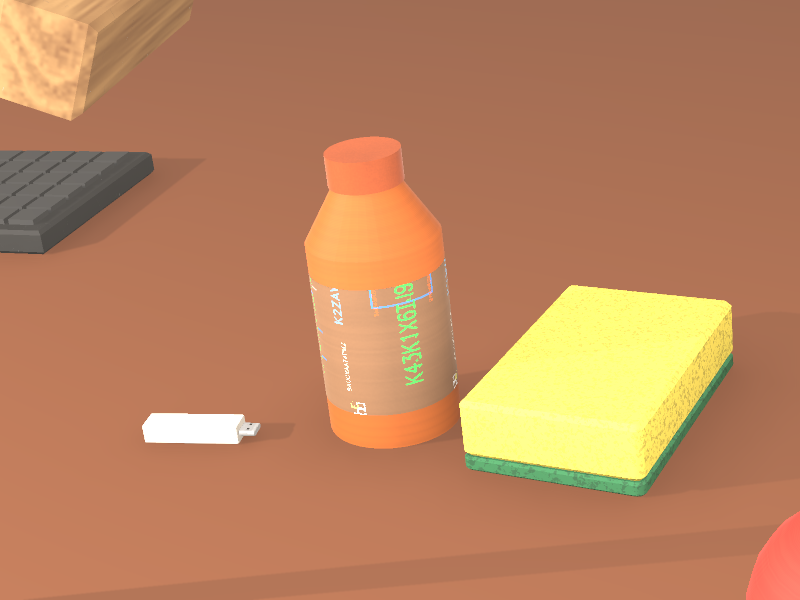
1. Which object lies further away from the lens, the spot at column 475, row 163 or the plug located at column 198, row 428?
the spot at column 475, row 163
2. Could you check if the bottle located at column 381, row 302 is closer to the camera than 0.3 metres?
no
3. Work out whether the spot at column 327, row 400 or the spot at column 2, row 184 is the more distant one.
the spot at column 2, row 184
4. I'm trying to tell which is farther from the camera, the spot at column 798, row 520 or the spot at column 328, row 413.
the spot at column 328, row 413
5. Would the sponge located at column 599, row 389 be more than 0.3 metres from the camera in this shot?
yes
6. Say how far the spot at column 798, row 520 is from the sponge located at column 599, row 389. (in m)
0.159 metres
